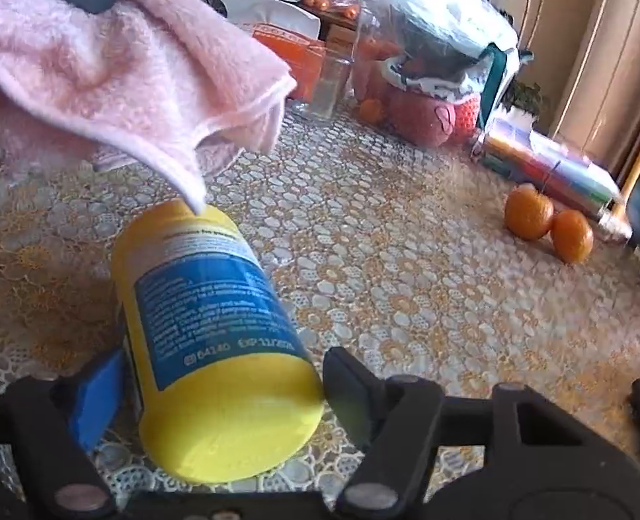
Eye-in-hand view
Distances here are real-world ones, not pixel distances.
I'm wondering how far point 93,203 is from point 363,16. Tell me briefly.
Somewhere around 42.6 centimetres.

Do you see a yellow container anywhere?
yes

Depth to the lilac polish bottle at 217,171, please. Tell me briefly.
I can't see the lilac polish bottle here.

